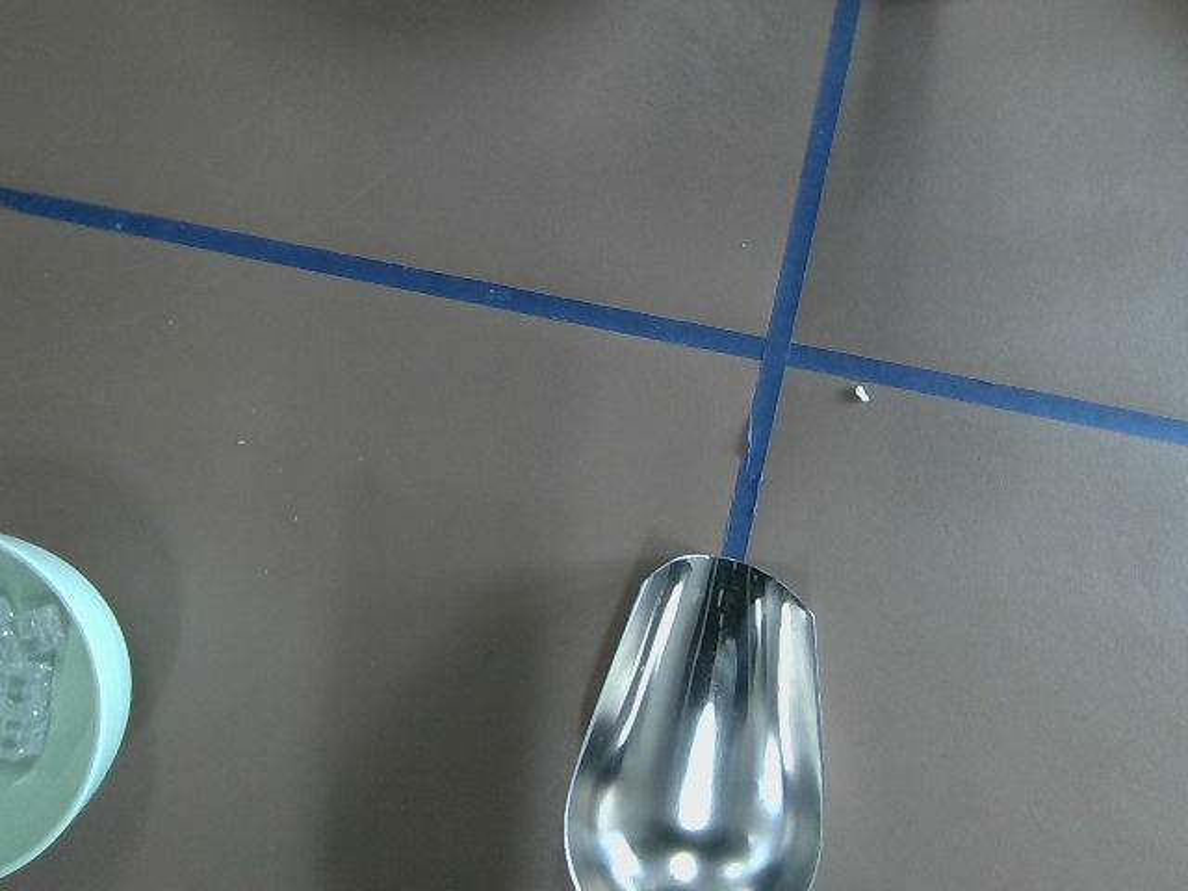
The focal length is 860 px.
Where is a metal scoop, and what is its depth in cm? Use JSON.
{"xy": [695, 789], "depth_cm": 33.2}
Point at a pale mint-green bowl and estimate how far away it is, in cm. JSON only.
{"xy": [47, 789], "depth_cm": 34.6}
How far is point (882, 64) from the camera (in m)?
0.36
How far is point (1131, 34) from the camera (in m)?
0.36
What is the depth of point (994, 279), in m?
0.36
